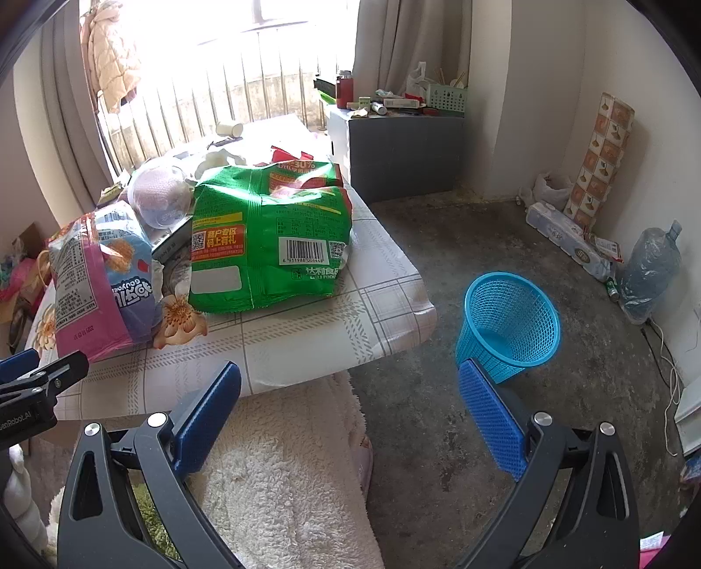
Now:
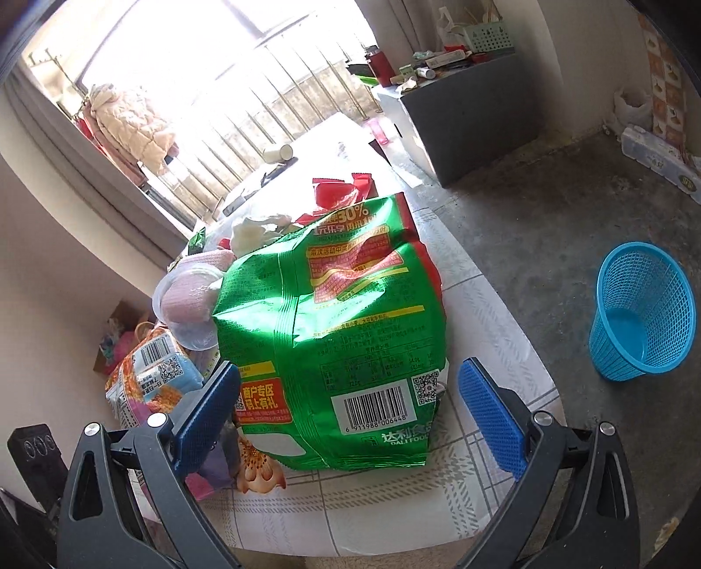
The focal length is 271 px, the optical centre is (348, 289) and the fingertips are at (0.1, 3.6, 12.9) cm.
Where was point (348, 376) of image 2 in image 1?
[292, 228]
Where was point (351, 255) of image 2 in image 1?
[297, 184]
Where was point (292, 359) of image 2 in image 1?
[258, 212]
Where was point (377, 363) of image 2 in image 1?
[310, 226]
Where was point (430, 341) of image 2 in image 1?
[341, 228]
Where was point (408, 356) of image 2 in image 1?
[328, 229]
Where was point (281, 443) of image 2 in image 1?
[224, 277]
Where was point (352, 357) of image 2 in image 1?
[297, 219]
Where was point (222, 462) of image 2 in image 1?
[149, 318]
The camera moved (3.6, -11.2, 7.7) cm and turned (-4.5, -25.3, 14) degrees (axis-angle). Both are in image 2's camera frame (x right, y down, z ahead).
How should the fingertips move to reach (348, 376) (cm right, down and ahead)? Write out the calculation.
In image 1: (292, 228)
Lens distortion: small
Without the rotation = (292, 228) rotated by (4.5, 25.3, -14) degrees = (396, 206)
Parallax in y = 206 - 376 = -170 px
Pixels from centre = 206 - 289 = -83 px
Depth = (focal length * move down - pixels from centre * move ahead) / parallax = (271 * (-11.2) - (-83) * 7.7) / (-170) = (-3035.2 - (-639.1)) / (-170) = -2396.1 / (-170) = 14.1 cm
Right of the camera: about 0.0 cm
Down from the camera: about 4.7 cm
From the fingertips = (right, down, depth) - fingertips = (0.0, 4.7, 14.1) - (0.1, 3.6, 12.9) = (-0.1, 1.1, 1.2) cm
Is that point where the fingertips would close? maybe
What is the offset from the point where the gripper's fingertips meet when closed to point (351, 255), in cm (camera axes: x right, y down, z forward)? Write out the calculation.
In image 1: (297, 184)
Lens distortion: too large to triangulate
Depth by eye: about 19.2 cm
Right of the camera = (x - centre x) * depth / focal length = (351 - 348) * 19.2 / 271 = 0.2 cm
Down from the camera = (y - centre y) * depth / focal length = (255 - 289) * 19.2 / 271 = -2.4 cm
From the fingertips = (right, down, depth) - fingertips = (0.2, -2.4, 19.2) - (0.1, 3.6, 12.9) = (0.1, -6.0, 6.3) cm
Is that point where the fingertips would close? no
